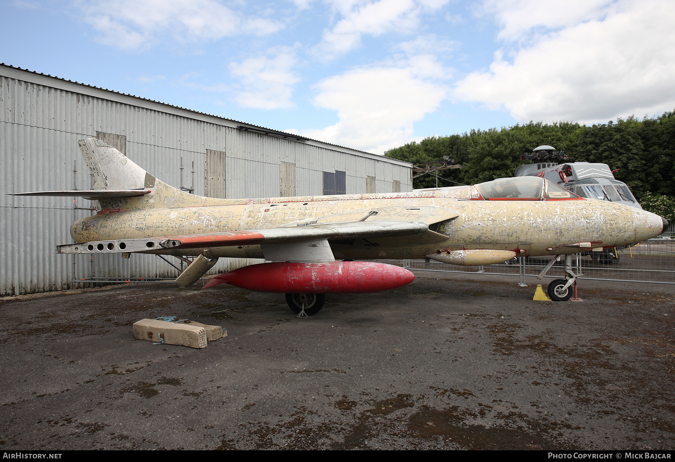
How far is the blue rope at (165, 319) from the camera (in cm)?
635.9
